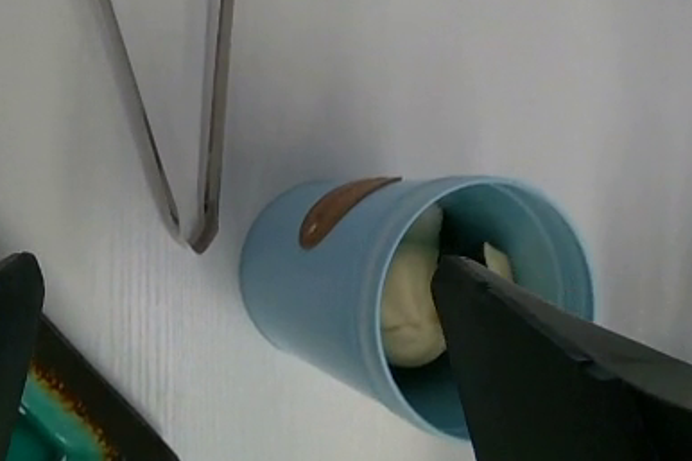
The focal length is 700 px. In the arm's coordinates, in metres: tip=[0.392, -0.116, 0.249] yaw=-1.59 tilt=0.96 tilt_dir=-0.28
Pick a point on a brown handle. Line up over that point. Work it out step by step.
Brown handle: at (330, 208)
Going straight down, the gripper lands at: (97, 238)
Error right in the picture ≈ 0.095 m
Error up in the picture ≈ 0.016 m
Picture right, in the arm's axes = (cos(yaw), sin(yaw)) = (cos(-1.59), sin(-1.59)) = (-0.019, -1.000)
Picture up, in the arm's axes = (-sin(yaw), cos(yaw)) = (1.000, -0.019)
Move = error right × picture right + error up × picture up = 0.095 × (-0.019, -1.000) + 0.016 × (1.000, -0.019) = (0.014, -0.095) m
Target = tip + move = (0.392, -0.116) + (0.014, -0.095) = (0.406, -0.211) m
Length of the move = √(0.014² + (-0.095)²) = 0.096 m
Lined up before moving (within 0.02 m)? 0.096 ≥ 0.02, so no
